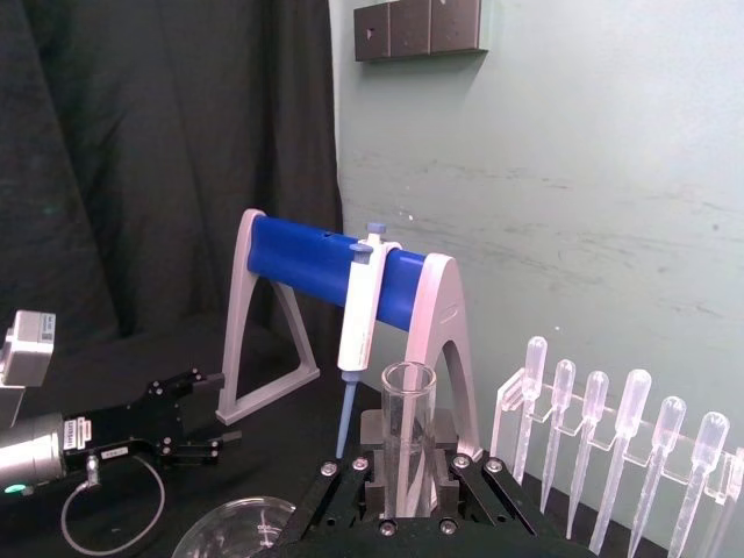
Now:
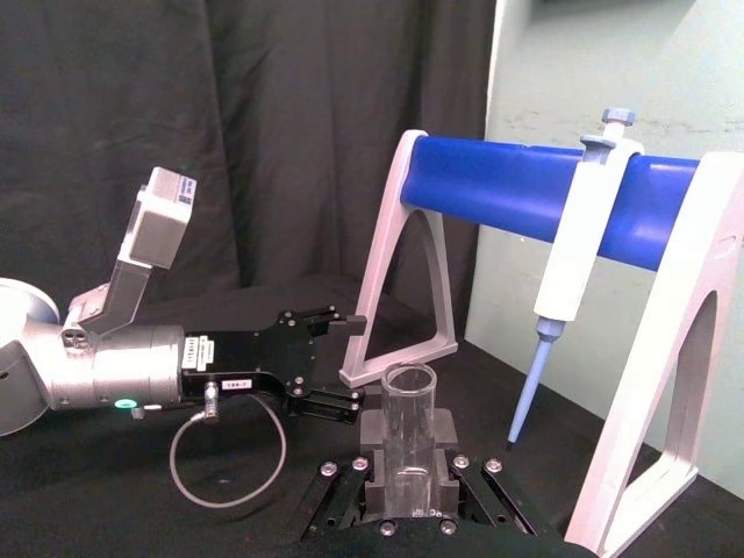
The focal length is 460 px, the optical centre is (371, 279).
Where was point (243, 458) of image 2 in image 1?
[132, 506]
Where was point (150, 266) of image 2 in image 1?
[24, 387]
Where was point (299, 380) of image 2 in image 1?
[167, 440]
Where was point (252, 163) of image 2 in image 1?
[119, 222]
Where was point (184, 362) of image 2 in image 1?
[65, 444]
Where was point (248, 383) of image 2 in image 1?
[124, 449]
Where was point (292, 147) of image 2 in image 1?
[156, 203]
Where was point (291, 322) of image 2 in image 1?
[158, 391]
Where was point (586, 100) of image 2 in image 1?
[412, 147]
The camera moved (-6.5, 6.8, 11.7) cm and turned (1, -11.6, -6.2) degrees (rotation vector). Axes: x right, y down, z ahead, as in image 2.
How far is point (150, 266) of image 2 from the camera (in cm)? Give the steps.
In image 1: (24, 387)
Lens distortion: small
With the camera's turn undone = (24, 387) rotated by (-1, 11.6, 6.2) degrees = (143, 353)
Disparity in y = 353 - 266 = 87 px
Pixels from centre = 353 - 279 = 74 px
Depth = (focal length * move down - pixels from centre * move ahead) / disparity = (460 * 6.8 - 74 * 11.7) / 87 = (3128 - 865.8) / 87 = 2262.2 / 87 = 26.0 cm
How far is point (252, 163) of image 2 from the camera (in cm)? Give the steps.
In image 1: (119, 222)
Lens distortion: small
With the camera's turn undone = (119, 222) rotated by (-1, 11.6, 6.2) degrees = (236, 215)
Disparity in y = 215 - 163 = 52 px
Pixels from centre = 215 - 279 = -64 px
Depth = (focal length * move down - pixels from centre * move ahead) / disparity = (460 * 6.8 - (-64) * 11.7) / 52 = (3128 - (-748.8)) / 52 = 3876.8 / 52 = 74.6 cm
